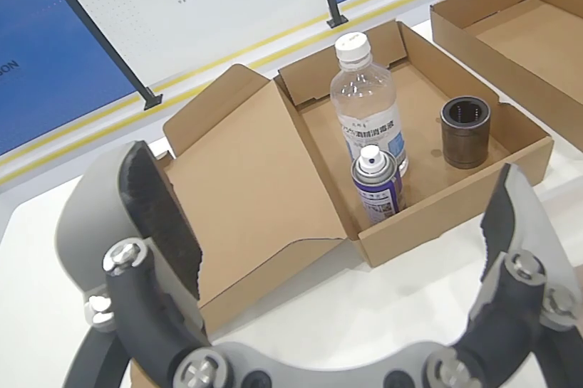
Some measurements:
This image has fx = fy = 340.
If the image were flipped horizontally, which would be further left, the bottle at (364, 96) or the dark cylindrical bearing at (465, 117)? the dark cylindrical bearing
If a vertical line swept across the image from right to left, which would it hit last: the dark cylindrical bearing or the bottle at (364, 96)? the bottle
